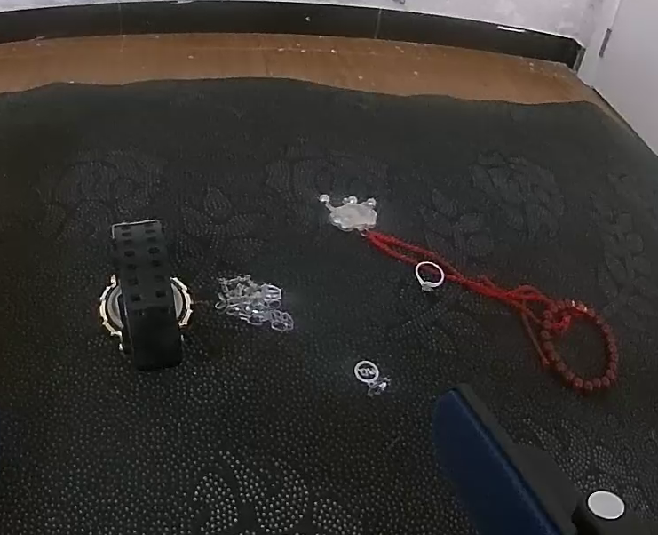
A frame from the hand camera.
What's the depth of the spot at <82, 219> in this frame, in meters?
0.318 meters
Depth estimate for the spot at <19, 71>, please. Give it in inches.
48.7 inches
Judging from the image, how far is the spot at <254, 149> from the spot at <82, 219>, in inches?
5.5 inches
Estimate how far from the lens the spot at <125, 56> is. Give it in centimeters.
134.6 centimeters
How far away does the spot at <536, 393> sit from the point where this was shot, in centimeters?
29.5 centimeters
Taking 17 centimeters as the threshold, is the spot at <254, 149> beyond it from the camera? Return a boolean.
True
